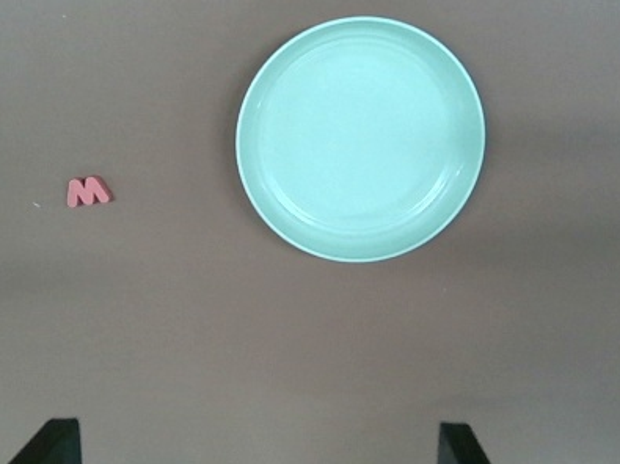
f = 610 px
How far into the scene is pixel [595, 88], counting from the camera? about 19.5 inches
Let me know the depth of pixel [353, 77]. about 19.0 inches
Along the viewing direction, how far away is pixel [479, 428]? about 24.0 inches
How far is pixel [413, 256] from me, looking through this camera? about 21.4 inches
